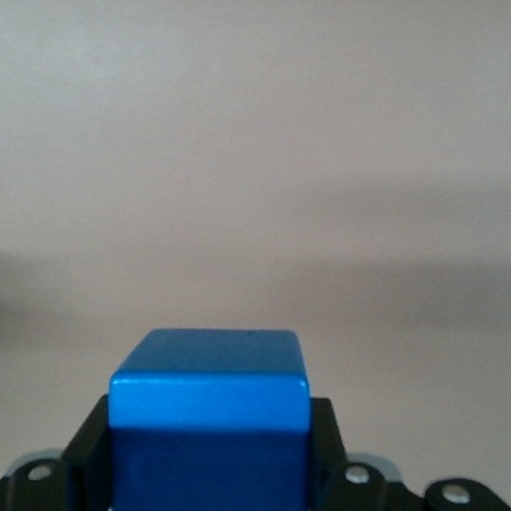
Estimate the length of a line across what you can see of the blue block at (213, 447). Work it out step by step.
Real size: about 5.0 cm
Opposite edges: (111, 447), (309, 447)
Size in the image = 309 - 111 = 198 px
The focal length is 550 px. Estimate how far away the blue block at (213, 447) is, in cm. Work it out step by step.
Depth = focal length * real size / size in the image = 550 * 5.0 / 198 = 13.9 cm
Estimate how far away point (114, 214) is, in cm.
45.4
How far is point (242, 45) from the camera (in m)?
0.420
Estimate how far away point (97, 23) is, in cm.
42.1
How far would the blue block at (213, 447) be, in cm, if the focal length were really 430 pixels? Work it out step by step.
Depth = focal length * real size / size in the image = 430 * 5.0 / 198 = 10.9 cm
